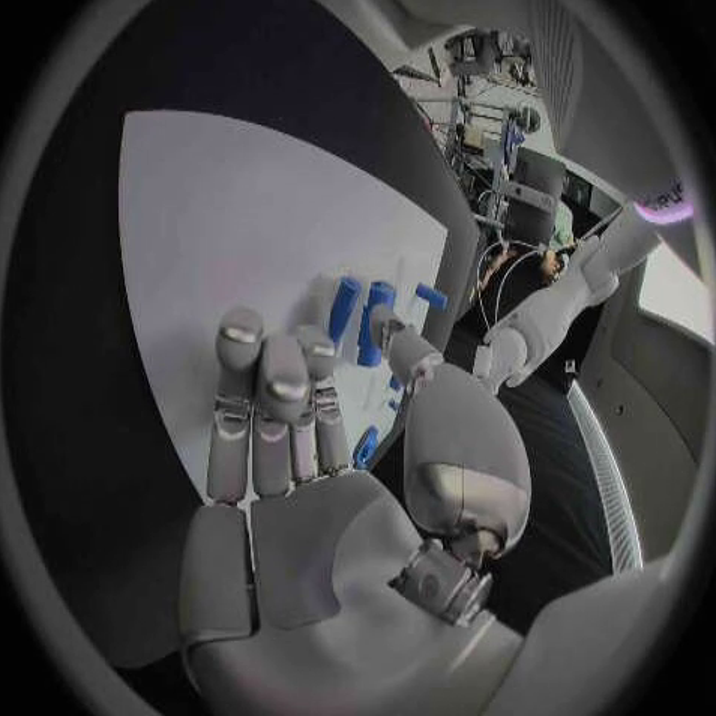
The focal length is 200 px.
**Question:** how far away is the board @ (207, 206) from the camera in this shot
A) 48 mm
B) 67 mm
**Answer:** B) 67 mm

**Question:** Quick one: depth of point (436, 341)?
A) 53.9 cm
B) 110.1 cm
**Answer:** A) 53.9 cm

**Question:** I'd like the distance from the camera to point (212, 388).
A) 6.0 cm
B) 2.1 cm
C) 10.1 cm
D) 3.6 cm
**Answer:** C) 10.1 cm

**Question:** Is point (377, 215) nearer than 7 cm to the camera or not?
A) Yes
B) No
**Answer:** B) No

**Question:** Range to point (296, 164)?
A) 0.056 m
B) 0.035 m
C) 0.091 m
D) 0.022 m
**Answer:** C) 0.091 m

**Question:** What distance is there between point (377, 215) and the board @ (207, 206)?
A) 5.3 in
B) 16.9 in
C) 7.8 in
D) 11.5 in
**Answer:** A) 5.3 in

